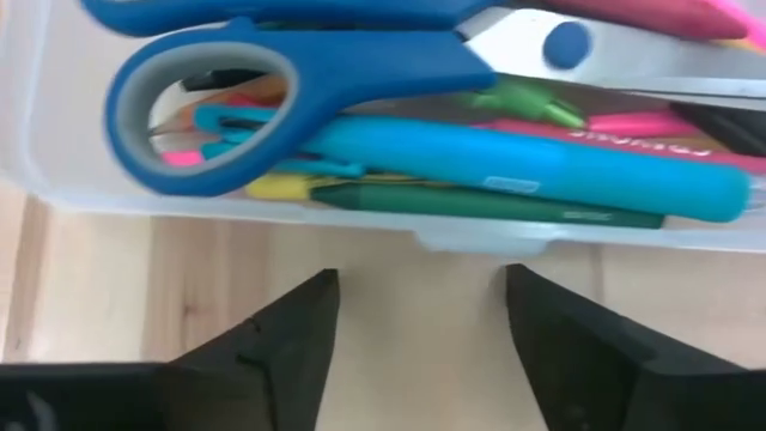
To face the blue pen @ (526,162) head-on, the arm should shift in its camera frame up.
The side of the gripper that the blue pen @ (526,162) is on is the right.
